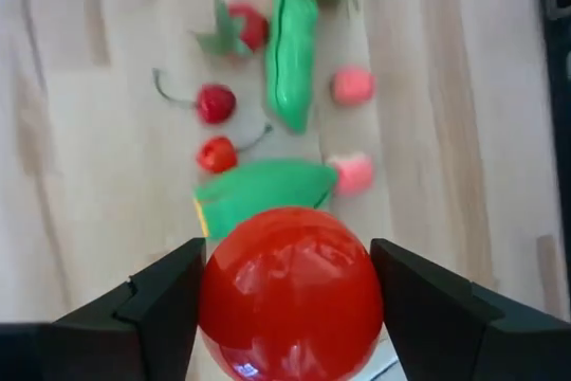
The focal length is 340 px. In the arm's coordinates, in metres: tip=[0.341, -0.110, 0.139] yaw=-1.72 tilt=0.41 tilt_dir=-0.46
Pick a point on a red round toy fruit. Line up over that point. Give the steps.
Red round toy fruit: pixel (290, 291)
Spot straight below the gripper: (287, 255)
Offset right in the picture: about -0.005 m
Offset up in the picture: about -0.005 m
Picture right, in the arm's axes = (cos(yaw), sin(yaw)) = (cos(-1.72), sin(-1.72)) = (-0.149, -0.989)
Picture up, in the arm's axes = (-sin(yaw), cos(yaw)) = (0.989, -0.149)
Move = offset right * picture right + offset up * picture up = -0.005 * (-0.149, -0.989) + (-0.005) * (0.989, -0.149) = (-0.004, 0.006) m
Goal = tip + move = (0.341, -0.110) + (-0.004, 0.006) = (0.337, -0.104) m
Distance to move = sqrt((-0.004)^2 + 0.006^2) = 0.007 m
Lined up before the move (within 0.02 m)? 0.007 < 0.02, so yes
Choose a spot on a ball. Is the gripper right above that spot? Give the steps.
Ball: pixel (221, 296)
Spot straight below the gripper: (287, 255)
Offset right in the picture: about -0.022 m
Offset up in the picture: about -0.007 m
Picture right, in the arm's axes = (cos(yaw), sin(yaw)) = (cos(-1.72), sin(-1.72)) = (-0.149, -0.989)
Picture up, in the arm's axes = (-sin(yaw), cos(yaw)) = (0.989, -0.149)
Move = offset right * picture right + offset up * picture up = -0.022 * (-0.149, -0.989) + (-0.007) * (0.989, -0.149) = (-0.004, 0.023) m
Goal = tip + move = (0.341, -0.110) + (-0.004, 0.023) = (0.337, -0.087) m
Distance to move = sqrt((-0.004)^2 + 0.023^2) = 0.023 m
Lined up (within 0.02 m)? 0.023 >= 0.02, so no
